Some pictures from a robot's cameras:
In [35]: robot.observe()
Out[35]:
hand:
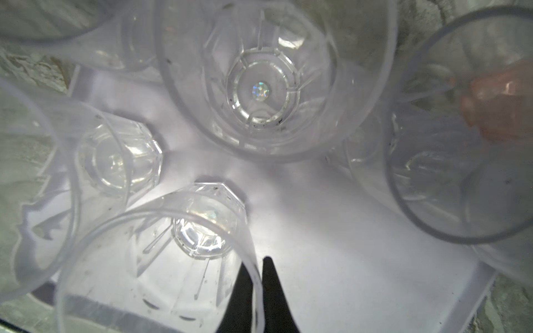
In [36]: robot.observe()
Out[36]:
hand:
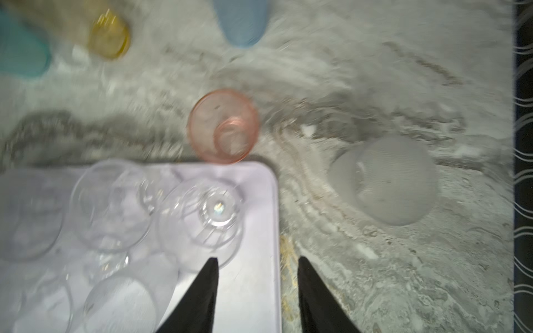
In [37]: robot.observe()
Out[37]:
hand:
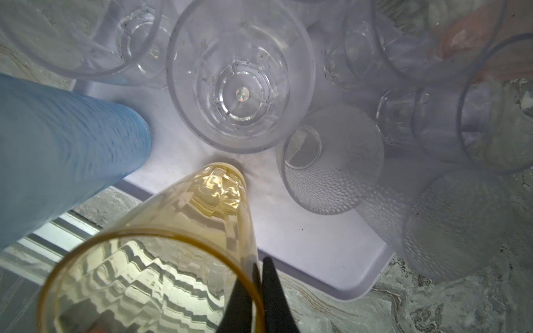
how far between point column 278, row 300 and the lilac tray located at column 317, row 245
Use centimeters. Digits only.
18.1
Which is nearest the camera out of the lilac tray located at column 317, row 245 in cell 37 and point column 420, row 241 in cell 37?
point column 420, row 241 in cell 37
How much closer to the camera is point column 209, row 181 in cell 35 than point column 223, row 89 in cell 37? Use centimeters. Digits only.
3.5
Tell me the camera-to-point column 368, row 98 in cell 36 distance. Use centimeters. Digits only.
27.2
